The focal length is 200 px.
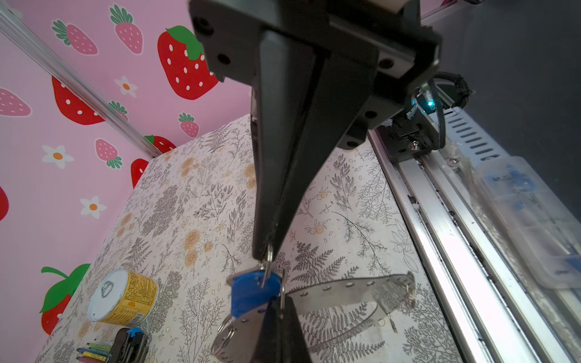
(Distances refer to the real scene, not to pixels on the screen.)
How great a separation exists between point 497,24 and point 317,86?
0.55 m

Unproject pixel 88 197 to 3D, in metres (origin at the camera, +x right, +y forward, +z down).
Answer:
(-0.555, 0.581, 0.015)

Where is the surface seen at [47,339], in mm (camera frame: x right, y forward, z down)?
(-518, 445, 306)

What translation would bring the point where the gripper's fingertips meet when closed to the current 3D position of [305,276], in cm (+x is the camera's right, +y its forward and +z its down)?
(3.2, 17.4, 5.4)

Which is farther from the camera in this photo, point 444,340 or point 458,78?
point 458,78

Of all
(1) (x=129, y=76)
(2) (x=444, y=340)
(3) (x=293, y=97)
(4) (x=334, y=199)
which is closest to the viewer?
(3) (x=293, y=97)

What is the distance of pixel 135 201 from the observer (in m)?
0.61

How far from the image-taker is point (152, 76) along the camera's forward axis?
60.3 centimetres

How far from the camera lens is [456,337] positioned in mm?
187

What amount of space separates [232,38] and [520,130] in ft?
1.21

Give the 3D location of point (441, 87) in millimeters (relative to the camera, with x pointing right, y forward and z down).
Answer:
(272, 345, -164)

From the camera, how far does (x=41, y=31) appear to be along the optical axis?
52.5cm

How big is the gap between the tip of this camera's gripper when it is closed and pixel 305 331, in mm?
174

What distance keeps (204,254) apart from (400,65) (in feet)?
1.23

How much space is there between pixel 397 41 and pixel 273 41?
0.174ft

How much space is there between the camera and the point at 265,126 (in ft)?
0.24

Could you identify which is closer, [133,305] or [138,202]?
[133,305]

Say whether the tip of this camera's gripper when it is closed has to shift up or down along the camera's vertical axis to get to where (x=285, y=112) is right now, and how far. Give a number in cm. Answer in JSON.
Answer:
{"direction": "up", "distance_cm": 7.8}

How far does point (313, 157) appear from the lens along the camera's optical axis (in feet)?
0.26

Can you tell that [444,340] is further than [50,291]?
No

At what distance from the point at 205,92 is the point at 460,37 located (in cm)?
63.6

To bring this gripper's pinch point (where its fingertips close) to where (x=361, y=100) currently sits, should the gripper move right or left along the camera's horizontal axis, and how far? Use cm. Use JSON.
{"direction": "right", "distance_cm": 3.1}

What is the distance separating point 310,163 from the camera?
3.11 inches

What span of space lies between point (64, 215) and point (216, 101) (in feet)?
1.64

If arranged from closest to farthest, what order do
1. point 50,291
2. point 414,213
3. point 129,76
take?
point 414,213, point 50,291, point 129,76

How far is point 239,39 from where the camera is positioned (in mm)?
78

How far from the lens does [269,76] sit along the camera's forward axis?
71 mm
